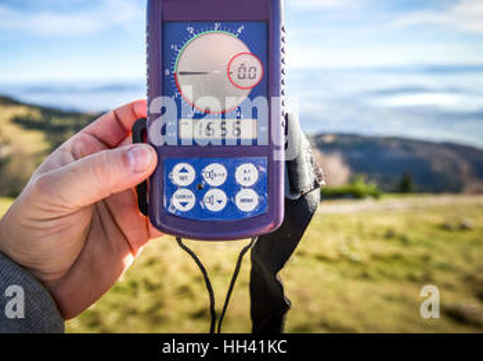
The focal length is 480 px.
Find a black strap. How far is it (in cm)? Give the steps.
Location: (285, 234)
Edges: (260, 331), (296, 118)
Apparent size = √((296 - 260)² + (331 - 118)²) = 216 px
Real size ≈ 12.6 cm
Distance = focal length · real size / apparent size = 480 · 12.6 / 216 = 28.0 cm
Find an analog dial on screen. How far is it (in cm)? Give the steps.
Location: (216, 71)
Edges: (176, 76), (260, 65)
Apparent size = √((260 - 176)² + (76 - 65)²) = 85 px
Real size ≈ 5.0 cm
Distance = focal length · real size / apparent size = 480 · 5.0 / 85 = 28.2 cm
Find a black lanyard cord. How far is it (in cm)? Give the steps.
Location: (209, 282)
Edges: (217, 332), (251, 238)
Apparent size = √((251 - 217)² + (332 - 238)²) = 100 px
Real size ≈ 5.6 cm
Distance = focal length · real size / apparent size = 480 · 5.6 / 100 = 26.9 cm
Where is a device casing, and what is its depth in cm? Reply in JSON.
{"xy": [274, 71], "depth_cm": 28.0}
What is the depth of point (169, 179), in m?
0.28
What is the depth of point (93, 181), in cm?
27.6
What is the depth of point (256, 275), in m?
0.30
